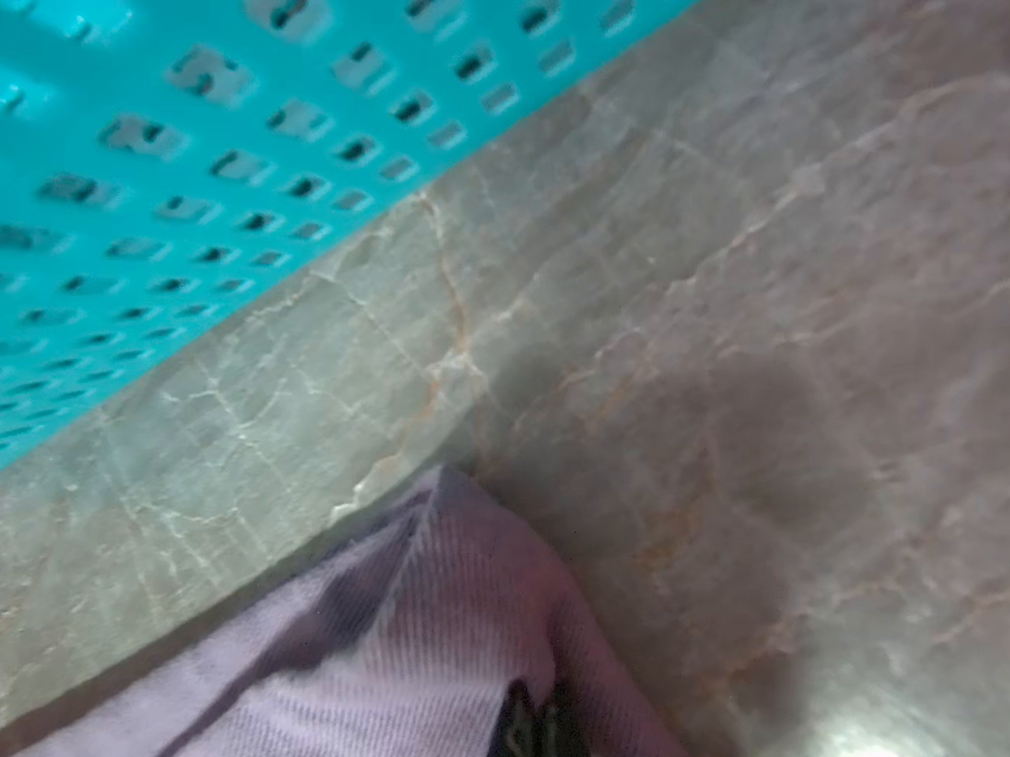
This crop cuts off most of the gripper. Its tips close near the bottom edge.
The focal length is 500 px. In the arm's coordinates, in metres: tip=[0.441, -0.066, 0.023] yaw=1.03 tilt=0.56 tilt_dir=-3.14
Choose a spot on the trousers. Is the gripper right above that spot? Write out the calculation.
Trousers: at (304, 734)
Spot straight below the gripper: (548, 688)
Gap right in the image ≈ -0.063 m
Gap up in the image ≈ -0.019 m
Image right, in the arm's axes = (cos(yaw), sin(yaw)) = (cos(1.03), sin(1.03)) = (0.515, 0.857)
Image up, in the arm's axes = (-sin(yaw), cos(yaw)) = (-0.857, 0.515)
Move = gap right · image right + gap up · image up = -0.063 · (0.515, 0.857) + (-0.019) · (-0.857, 0.515) = (-0.016, -0.064) m
Goal = tip + move = (0.441, -0.066) + (-0.016, -0.064) = (0.425, -0.130) m
Distance to move = √((-0.016)² + (-0.064)²) = 0.066 m
Lined up (within 0.02 m)? 0.066 ≥ 0.02, so no
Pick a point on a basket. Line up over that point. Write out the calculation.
Basket: at (19, 190)
Spot straight below the gripper: (548, 688)
Gap right in the image ≈ -0.039 m
Gap up in the image ≈ 0.075 m
Image right, in the arm's axes = (cos(yaw), sin(yaw)) = (cos(1.03), sin(1.03)) = (0.515, 0.857)
Image up, in the arm's axes = (-sin(yaw), cos(yaw)) = (-0.857, 0.515)
Move = gap right · image right + gap up · image up = -0.039 · (0.515, 0.857) + 0.075 · (-0.857, 0.515) = (-0.084, 0.005) m
Goal = tip + move = (0.441, -0.066) + (-0.084, 0.005) = (0.357, -0.061) m
Distance to move = √((-0.084)² + 0.005²) = 0.084 m
Lined up before the move (within 0.02 m)? 0.084 ≥ 0.02, so no
